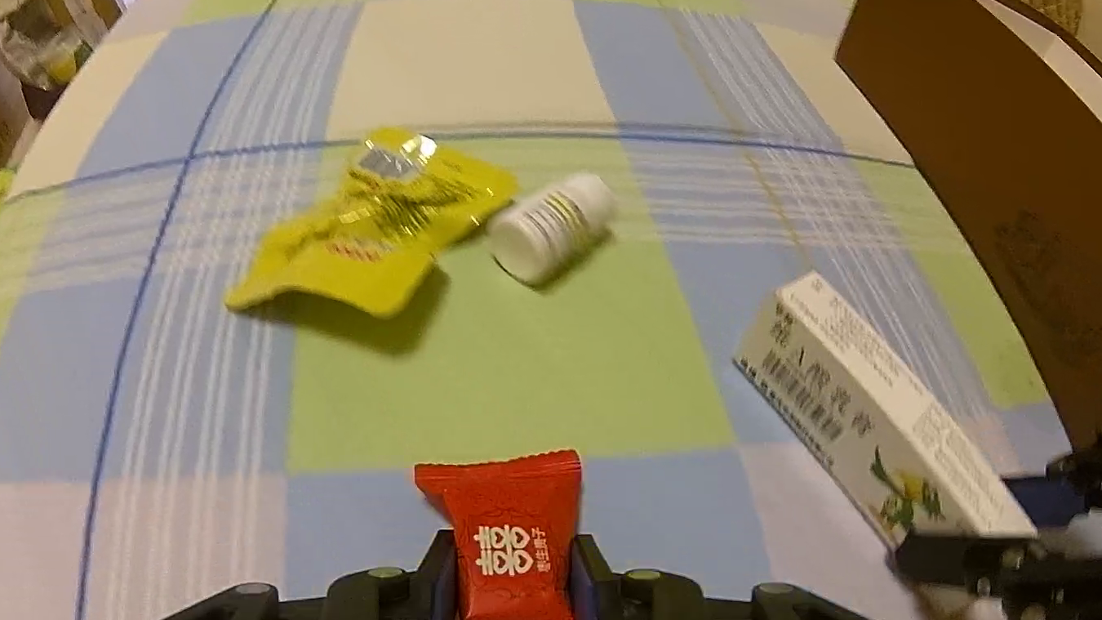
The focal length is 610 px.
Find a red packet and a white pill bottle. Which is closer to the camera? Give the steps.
Red packet: pixel (514, 512), depth ≈ 14.8 cm
White pill bottle: pixel (555, 225), depth ≈ 20.8 cm
Compare the depths: 14.8 < 20.8
Answer: red packet
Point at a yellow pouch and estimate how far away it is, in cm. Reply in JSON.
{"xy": [410, 194], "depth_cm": 22.4}
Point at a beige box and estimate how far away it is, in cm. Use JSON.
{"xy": [899, 457], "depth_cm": 16.2}
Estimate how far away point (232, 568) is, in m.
0.160
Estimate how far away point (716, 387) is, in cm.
20.6
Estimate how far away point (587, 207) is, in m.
0.216
